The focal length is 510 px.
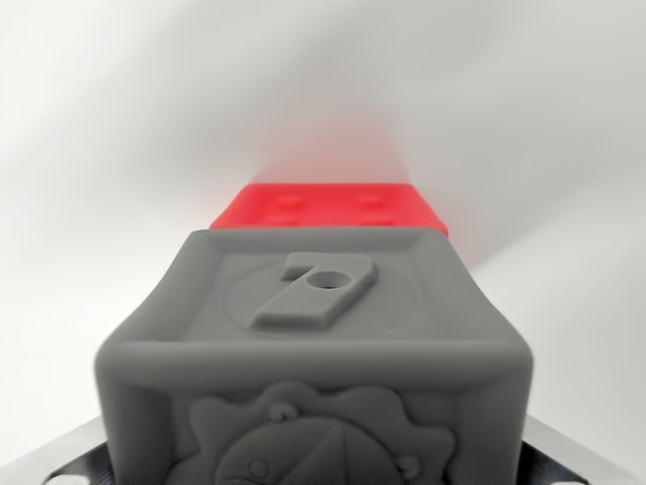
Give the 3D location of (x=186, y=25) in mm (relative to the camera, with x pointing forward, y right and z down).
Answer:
(152, -43, -64)

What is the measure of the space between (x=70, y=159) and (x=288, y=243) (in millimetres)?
99

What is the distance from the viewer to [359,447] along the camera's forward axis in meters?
0.072

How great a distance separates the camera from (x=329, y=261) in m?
0.095

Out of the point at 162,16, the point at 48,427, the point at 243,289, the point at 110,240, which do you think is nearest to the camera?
the point at 243,289

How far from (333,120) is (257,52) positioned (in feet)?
0.099

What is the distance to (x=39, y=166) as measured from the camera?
16.5cm

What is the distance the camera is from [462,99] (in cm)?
15.7

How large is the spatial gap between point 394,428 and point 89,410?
16.1cm

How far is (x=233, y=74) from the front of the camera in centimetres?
15.5

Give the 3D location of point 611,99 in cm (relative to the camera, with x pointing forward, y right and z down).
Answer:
(15.6, 8.5, -4.4)

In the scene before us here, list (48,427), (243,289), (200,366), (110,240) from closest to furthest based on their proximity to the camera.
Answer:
(200,366), (243,289), (110,240), (48,427)

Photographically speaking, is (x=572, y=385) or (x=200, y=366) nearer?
(x=200, y=366)

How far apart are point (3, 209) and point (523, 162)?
169mm

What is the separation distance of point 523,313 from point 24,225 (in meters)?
0.171

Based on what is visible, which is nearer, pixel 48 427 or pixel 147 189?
pixel 147 189

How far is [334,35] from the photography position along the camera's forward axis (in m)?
0.152

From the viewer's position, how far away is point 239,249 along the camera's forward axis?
10.2 centimetres

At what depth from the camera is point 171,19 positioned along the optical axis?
0.495 ft

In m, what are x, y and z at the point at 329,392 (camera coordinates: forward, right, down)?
(0.069, 0.000, 0.020)

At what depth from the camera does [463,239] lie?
0.558ft

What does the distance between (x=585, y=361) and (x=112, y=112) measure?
0.590ft

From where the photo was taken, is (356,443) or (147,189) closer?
(356,443)
